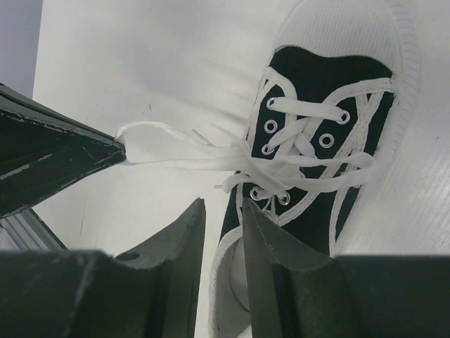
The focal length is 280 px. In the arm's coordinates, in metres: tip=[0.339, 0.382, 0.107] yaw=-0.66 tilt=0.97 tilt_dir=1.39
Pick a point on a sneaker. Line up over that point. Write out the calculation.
Sneaker: pixel (332, 112)
Spot straight below the gripper: (242, 200)
Gap right in the picture ≈ 0.046 m
Gap up in the picture ≈ 0.051 m
Picture right, in the arm's axes = (cos(yaw), sin(yaw)) = (cos(-0.66), sin(-0.66)) = (0.790, -0.613)
Picture up, in the arm's axes = (-sin(yaw), cos(yaw)) = (0.613, 0.790)
Move = gap right × picture right + gap up × picture up = 0.046 × (0.790, -0.613) + 0.051 × (0.613, 0.790) = (0.068, 0.012) m
Goal = tip + move = (0.339, 0.382) + (0.068, 0.012) = (0.407, 0.394) m
Distance to move = √(0.068² + 0.012²) = 0.069 m
Lined up already (within 0.02 m)? 0.069 ≥ 0.02, so no
